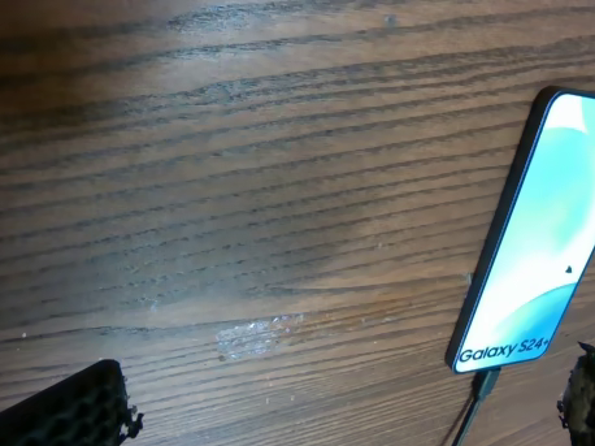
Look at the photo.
- How far ahead along the tool axis is the phone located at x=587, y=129 from the TCP in mm? Just the number.
= 121
- Need to align with the phone: what's my horizontal and vertical correction in mm?
= 116 to the right; 32 up
